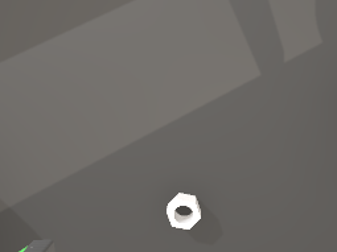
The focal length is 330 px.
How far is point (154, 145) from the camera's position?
0.143 metres

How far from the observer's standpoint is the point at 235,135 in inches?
5.42

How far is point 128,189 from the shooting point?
148 millimetres

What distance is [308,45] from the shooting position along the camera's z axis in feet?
0.414

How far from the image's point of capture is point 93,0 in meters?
0.132

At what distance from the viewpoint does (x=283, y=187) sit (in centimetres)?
14.1

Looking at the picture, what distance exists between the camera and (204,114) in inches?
5.40

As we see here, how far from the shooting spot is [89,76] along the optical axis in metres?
0.139
